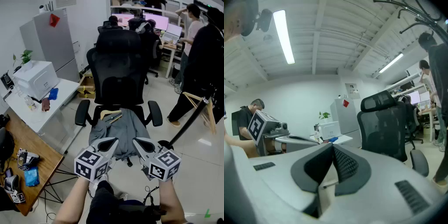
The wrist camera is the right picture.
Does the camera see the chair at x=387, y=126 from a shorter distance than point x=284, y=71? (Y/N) Y.
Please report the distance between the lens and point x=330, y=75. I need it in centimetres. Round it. Around 216cm.
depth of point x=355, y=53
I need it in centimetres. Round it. Around 159cm.
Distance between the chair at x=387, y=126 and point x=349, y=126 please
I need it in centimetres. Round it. Around 101cm.
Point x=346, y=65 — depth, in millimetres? Around 2070mm.
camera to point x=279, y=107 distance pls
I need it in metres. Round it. Around 1.53m.
